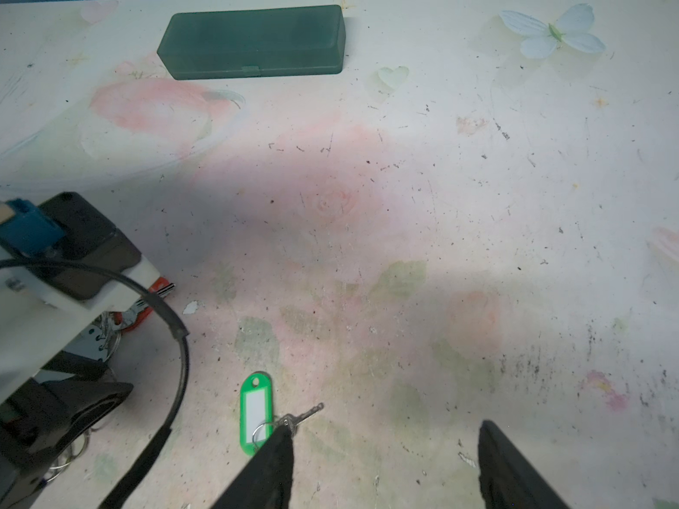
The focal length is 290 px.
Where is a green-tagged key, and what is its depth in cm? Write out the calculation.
Position in the image: (256, 415)
Edge pixels: (240, 413), (273, 413)
Span in pixels = 273 - 240 = 33 px
Real span ≈ 2.3 cm
Depth = focal length × real span / span in pixels = 290 × 2.3 / 33 = 20.2 cm
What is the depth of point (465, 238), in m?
0.243
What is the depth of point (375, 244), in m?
0.245
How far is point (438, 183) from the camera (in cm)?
26.4
